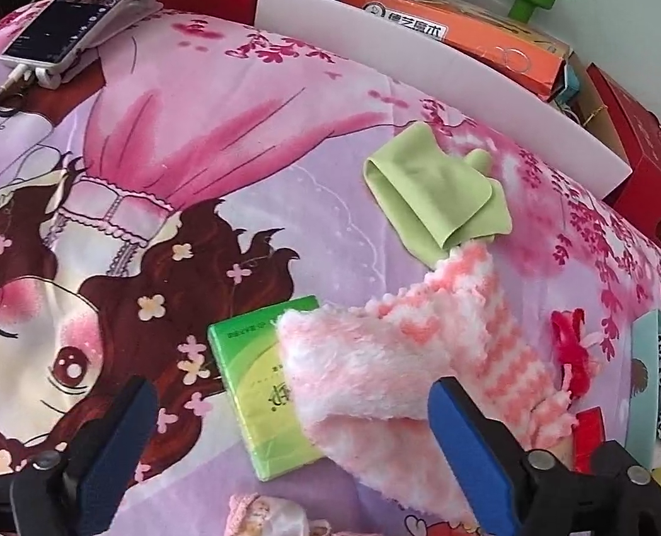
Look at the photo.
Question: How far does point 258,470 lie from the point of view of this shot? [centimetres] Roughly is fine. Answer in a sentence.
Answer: Point 258,470 sits about 12 centimetres away.

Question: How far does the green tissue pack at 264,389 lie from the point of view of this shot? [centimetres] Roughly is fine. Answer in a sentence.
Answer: The green tissue pack at 264,389 sits about 13 centimetres away.

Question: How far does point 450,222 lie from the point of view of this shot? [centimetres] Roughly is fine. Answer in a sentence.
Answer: Point 450,222 sits about 19 centimetres away.

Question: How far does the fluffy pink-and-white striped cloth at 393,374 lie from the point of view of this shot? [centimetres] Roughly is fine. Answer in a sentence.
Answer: The fluffy pink-and-white striped cloth at 393,374 sits about 13 centimetres away.

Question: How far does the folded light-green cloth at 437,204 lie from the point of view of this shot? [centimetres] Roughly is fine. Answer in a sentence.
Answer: The folded light-green cloth at 437,204 sits about 20 centimetres away.

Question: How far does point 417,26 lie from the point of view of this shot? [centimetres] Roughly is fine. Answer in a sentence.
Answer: Point 417,26 sits about 31 centimetres away.

